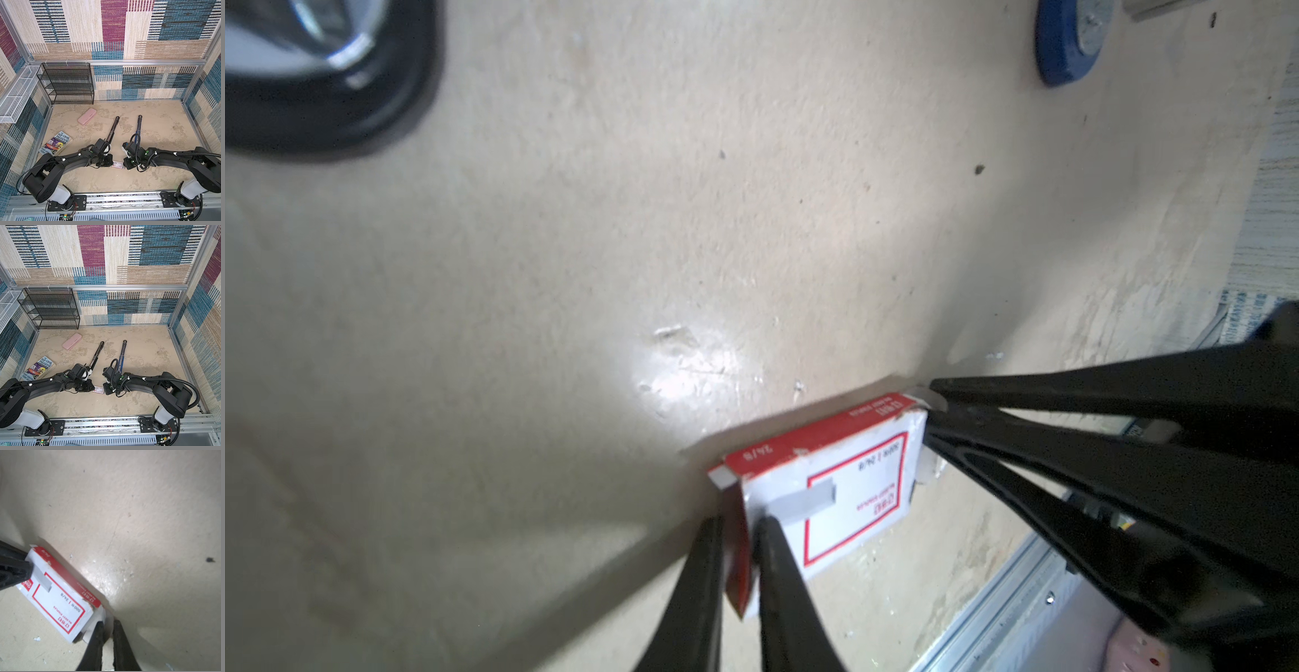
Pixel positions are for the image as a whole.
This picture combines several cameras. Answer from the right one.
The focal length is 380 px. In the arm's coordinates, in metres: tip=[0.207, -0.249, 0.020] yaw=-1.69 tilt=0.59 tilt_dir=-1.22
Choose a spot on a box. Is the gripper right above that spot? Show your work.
Box: pixel (852, 500)
Spot straight below the gripper: (720, 518)
Error right in the picture ≈ 0.038 m
Error up in the picture ≈ -0.001 m
Picture right, in the arm's axes = (cos(yaw), sin(yaw)) = (cos(-1.69), sin(-1.69)) = (-0.119, -0.993)
Picture up, in the arm's axes = (-sin(yaw), cos(yaw)) = (0.993, -0.119)
Move = error right × picture right + error up × picture up = 0.038 × (-0.119, -0.993) + (-0.001) × (0.993, -0.119) = (-0.006, -0.038) m
Goal = tip + move = (0.207, -0.249) + (-0.006, -0.038) = (0.201, -0.287) m
Length of the move = √((-0.006)² + (-0.038)²) = 0.038 m
Lined up (within 0.02 m)? 0.038 ≥ 0.02, so no
